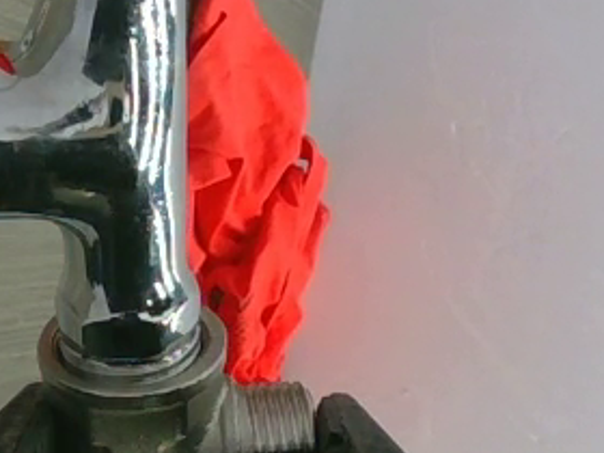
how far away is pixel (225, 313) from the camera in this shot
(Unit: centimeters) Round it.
approx. 66cm
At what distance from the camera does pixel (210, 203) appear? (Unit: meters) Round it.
approx. 0.64m
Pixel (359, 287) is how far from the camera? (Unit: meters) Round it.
approx. 0.85m
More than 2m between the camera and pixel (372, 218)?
no
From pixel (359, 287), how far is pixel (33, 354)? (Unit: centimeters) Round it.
approx. 41cm
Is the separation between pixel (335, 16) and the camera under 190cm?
yes
